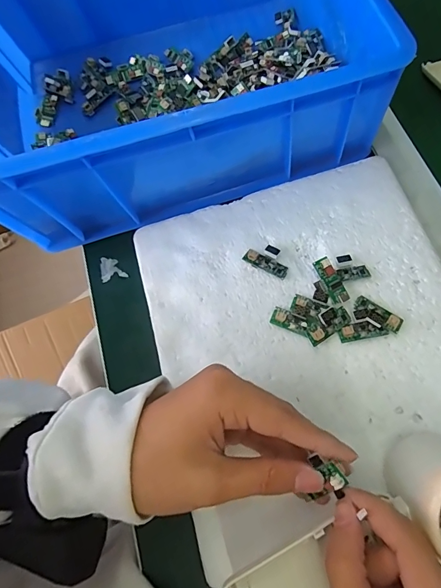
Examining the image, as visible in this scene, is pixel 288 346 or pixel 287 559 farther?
pixel 288 346

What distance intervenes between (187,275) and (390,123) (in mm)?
255

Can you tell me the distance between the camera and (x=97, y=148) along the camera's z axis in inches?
9.53

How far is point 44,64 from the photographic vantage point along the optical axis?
0.422 meters

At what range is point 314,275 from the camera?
319mm

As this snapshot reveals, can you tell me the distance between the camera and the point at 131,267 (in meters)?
0.355

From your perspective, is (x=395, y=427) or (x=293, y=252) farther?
(x=293, y=252)

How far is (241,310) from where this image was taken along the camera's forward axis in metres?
0.319

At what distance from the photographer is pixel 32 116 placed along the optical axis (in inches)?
15.58

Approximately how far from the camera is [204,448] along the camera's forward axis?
0.227 metres

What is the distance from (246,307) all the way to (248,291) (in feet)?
0.044

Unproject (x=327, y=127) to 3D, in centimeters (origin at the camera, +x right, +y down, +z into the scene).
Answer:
(9.0, -13.9, 28.6)

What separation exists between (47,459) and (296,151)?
0.906ft

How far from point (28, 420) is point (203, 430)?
0.394 ft

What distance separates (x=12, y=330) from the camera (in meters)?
0.799

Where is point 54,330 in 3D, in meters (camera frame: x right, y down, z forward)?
(-0.318, 0.060, 0.825)

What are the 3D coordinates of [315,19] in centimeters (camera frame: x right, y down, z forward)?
(10.1, -29.4, 35.3)

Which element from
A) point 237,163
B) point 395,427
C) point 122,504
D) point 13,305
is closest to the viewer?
point 122,504

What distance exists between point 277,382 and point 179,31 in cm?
40.0

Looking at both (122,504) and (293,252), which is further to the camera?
(293,252)

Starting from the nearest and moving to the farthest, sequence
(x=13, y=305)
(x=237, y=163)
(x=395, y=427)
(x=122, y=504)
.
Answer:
(x=122, y=504) → (x=395, y=427) → (x=237, y=163) → (x=13, y=305)

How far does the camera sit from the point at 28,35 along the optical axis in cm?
43.7

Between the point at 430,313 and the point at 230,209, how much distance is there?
0.195 m
